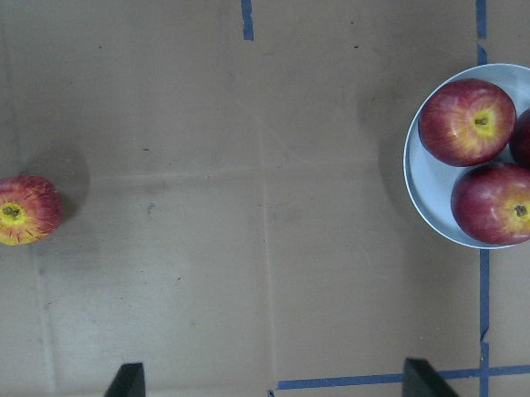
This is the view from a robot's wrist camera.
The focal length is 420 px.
TCP lateral offset to the apple located at (468, 118) (inches) = right 7.2
the apple located at (468, 118) camera depth (inches) = 14.3
the apple located at (468, 118) up/down offset (gripper frame) (inches) = up 4.9
